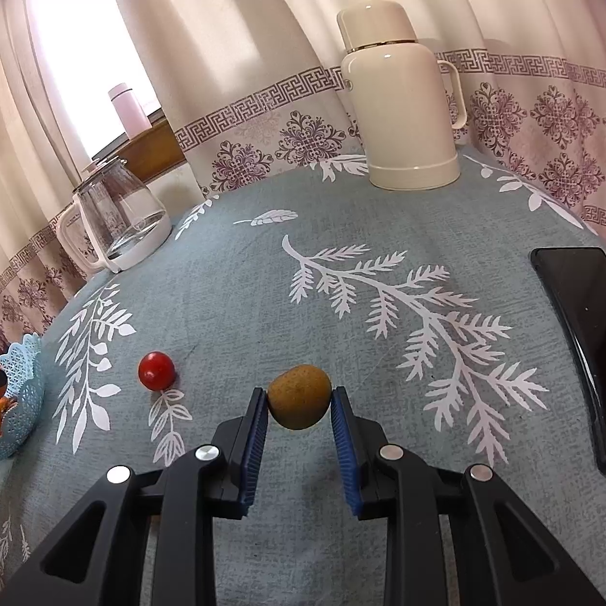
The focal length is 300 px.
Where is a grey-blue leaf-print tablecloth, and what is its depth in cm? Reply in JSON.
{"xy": [253, 290], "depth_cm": 25.9}
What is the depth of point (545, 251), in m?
0.162
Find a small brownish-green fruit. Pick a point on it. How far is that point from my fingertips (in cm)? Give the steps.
Where the fingertips would meet: at (301, 401), depth ≈ 12.9 cm
Small brownish-green fruit: at (299, 396), depth ≈ 11.1 cm
Ahead = object depth − fingertip depth = 11.1 − 12.9 = -1.8 cm
Right of the fingertips ≈ -0.1 cm
Down from the fingertips ≈ -0.7 cm
Straight-line distance = √(ahead² + right² + down²) = √((-1.8)² + (-0.1)² + (-0.7)²) = 1.9 cm
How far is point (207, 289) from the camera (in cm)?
28.9
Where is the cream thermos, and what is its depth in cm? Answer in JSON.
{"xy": [399, 97], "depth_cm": 24.5}
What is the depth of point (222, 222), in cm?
41.8
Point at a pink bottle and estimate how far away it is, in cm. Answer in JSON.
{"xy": [126, 109], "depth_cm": 48.8}
